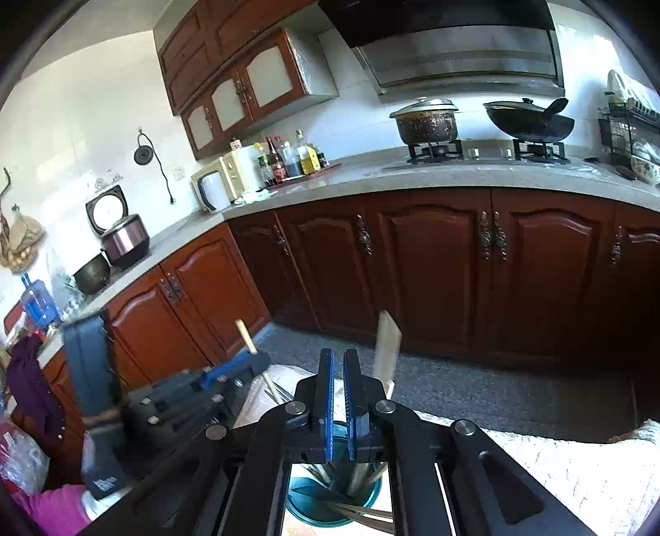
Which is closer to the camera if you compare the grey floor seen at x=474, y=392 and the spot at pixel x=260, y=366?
The spot at pixel x=260, y=366.
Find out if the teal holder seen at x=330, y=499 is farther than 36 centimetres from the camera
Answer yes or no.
No.
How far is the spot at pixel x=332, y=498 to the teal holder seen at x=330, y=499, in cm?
0.4 centimetres.
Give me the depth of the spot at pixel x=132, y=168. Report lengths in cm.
109.3 centimetres.
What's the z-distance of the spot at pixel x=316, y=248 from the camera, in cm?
99.8 centimetres.
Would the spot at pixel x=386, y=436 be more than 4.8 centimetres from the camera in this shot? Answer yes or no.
Yes.
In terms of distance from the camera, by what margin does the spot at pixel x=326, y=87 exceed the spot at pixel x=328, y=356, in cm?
82.6 centimetres.
